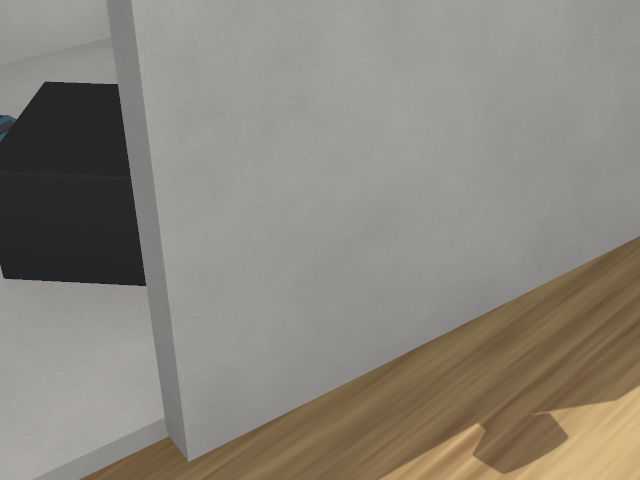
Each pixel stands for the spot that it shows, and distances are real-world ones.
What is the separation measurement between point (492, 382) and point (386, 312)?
0.145ft

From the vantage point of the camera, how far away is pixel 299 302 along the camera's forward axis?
0.268 meters

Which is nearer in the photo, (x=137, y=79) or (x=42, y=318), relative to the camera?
(x=137, y=79)

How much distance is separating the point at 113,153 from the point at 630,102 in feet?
0.588

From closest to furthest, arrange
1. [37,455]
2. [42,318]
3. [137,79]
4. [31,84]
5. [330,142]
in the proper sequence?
[137,79] → [330,142] → [37,455] → [42,318] → [31,84]

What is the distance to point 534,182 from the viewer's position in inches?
12.09

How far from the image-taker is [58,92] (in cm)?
35.6

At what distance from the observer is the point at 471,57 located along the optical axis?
259 mm

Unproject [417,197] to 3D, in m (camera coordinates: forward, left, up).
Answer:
(0.275, -0.029, 0.013)

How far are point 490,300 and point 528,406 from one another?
0.147 feet

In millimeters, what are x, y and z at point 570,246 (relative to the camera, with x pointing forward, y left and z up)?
(340, -93, -2)

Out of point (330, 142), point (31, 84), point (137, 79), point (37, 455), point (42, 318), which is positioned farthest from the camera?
point (31, 84)

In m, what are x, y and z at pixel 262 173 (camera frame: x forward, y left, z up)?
(0.235, 0.015, 0.017)

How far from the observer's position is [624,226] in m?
0.357

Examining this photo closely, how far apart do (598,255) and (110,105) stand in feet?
0.641

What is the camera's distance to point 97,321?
1.039 feet

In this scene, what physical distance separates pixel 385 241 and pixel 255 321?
4.7cm

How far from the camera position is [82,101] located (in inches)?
13.77

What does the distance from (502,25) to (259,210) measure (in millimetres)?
88

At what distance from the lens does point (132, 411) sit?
282mm

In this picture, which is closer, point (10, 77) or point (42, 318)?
point (42, 318)

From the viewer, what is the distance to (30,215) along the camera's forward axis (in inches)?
12.49
